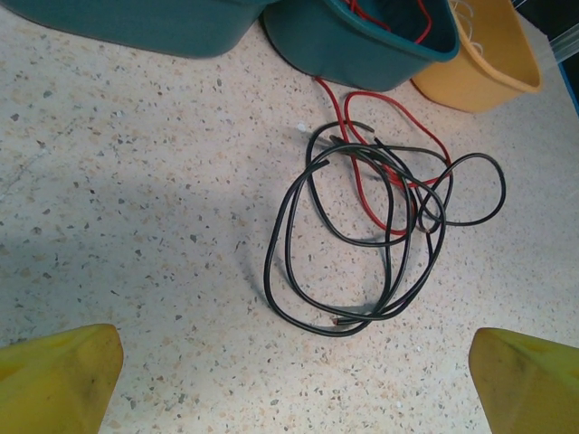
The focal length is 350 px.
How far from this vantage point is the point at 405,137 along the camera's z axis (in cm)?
31.7

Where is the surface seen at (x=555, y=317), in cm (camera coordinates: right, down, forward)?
(27.4, 10.4, 35.9)

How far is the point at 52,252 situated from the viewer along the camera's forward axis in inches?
5.76

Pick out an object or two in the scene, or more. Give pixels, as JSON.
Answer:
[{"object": "red cable", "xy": [392, 172]}]

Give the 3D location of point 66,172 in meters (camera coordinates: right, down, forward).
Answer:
(-0.102, -0.020, 0.159)

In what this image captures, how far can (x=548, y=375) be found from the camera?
66mm

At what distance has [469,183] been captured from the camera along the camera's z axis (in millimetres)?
353

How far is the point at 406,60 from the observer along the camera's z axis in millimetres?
255

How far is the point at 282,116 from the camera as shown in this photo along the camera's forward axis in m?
0.24

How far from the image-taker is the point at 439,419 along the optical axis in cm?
23.0

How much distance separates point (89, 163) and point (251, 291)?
0.334 ft

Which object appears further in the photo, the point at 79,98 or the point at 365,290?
the point at 365,290

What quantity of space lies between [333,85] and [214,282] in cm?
19.0

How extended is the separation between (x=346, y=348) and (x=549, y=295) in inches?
11.34

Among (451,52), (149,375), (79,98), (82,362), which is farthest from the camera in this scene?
(451,52)

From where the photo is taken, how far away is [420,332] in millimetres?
247

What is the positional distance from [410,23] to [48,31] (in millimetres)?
285

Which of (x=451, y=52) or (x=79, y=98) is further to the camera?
(x=451, y=52)
